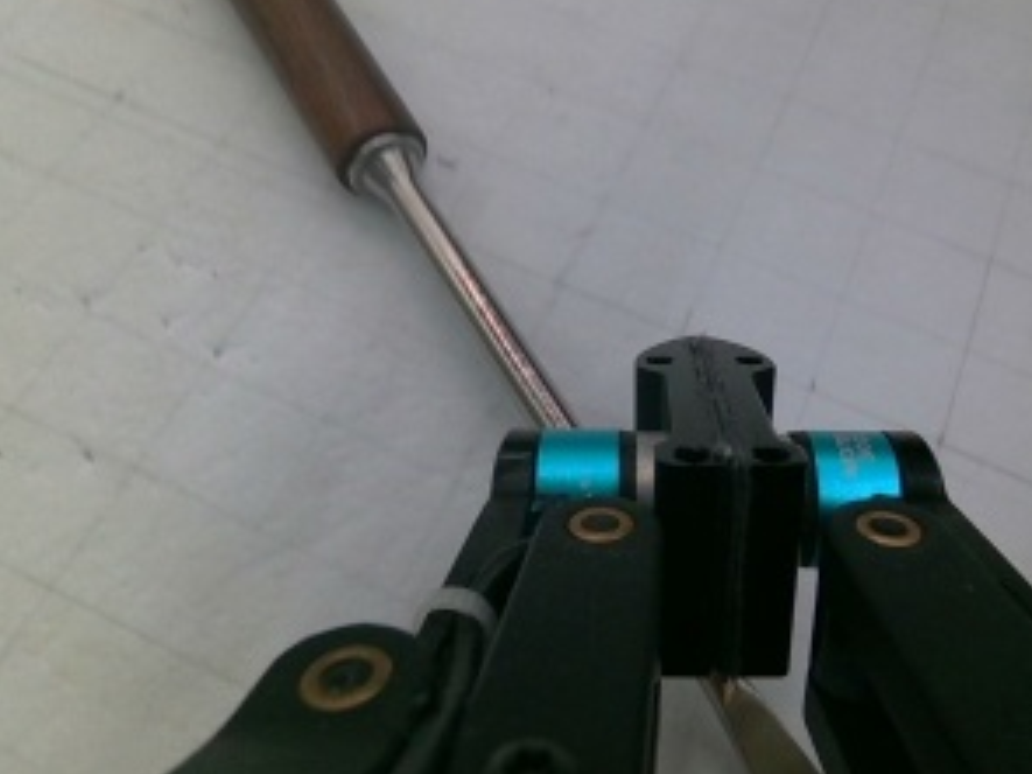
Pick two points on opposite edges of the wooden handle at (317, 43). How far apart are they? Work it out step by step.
Physical span ≈ 1.5 cm
Opposite edges: (277, 69), (348, 25)
Span in pixels = √((348 − 277)² + (69 − 25)²) = 84 px
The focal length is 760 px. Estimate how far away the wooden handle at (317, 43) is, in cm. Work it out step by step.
Distance from the camera = focal length × physical span / span in pixels = 760 × 1.5 / 84 = 13.6 cm
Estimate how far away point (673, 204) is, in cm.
14.3
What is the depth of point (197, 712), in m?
0.107
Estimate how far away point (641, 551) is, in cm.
6.4
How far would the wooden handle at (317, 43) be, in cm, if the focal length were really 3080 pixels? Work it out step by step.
Distance from the camera = focal length × physical span / span in pixels = 3080 × 1.5 / 84 = 55.0 cm
